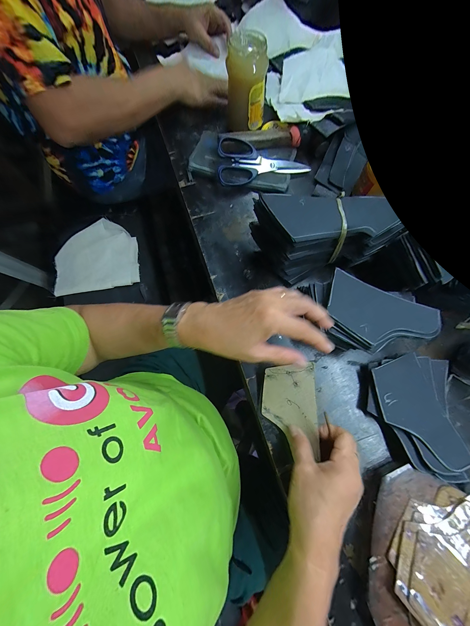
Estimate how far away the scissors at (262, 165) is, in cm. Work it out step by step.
Opposite edges: (217, 169), (310, 168)
Actual size across the line of sight ≈ 17.9 cm
Size in pixels = √((310 − 217)² + (169 − 168)²) = 93 px
Focal length ≈ 220 px
Distance from the camera = focal length × actual size ÷ size in pixels = 220 × 17.9 ÷ 93 = 42.3 cm
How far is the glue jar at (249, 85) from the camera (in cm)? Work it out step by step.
Opposite edges: (246, 29), (246, 130)
Actual size across the line of sight ≈ 19.1 cm
Size in pixels = 130 − 29 = 101 px
Distance from the camera = focal length × actual size ÷ size in pixels = 220 × 19.1 ÷ 101 = 41.6 cm
